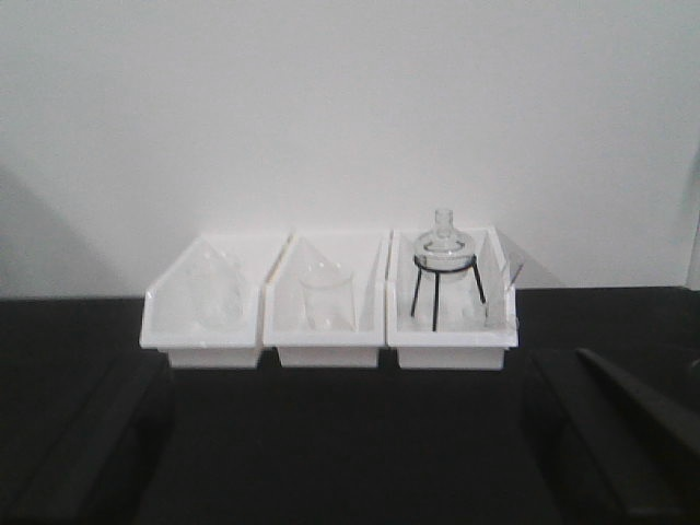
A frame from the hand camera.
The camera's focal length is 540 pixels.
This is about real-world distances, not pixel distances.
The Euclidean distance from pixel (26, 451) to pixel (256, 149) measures 75.0 centimetres.
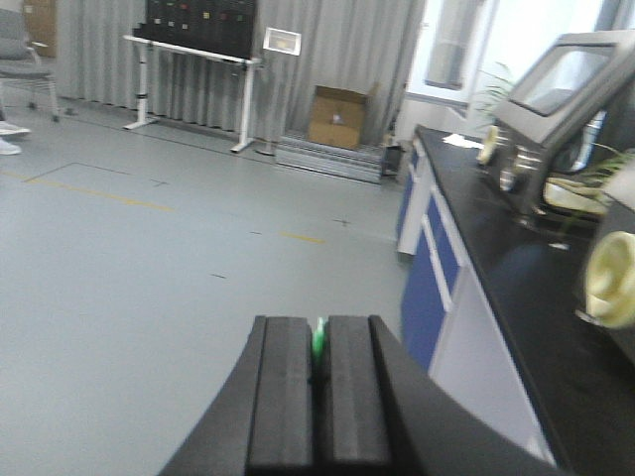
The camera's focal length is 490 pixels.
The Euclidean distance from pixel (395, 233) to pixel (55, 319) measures 214.3 centimetres.
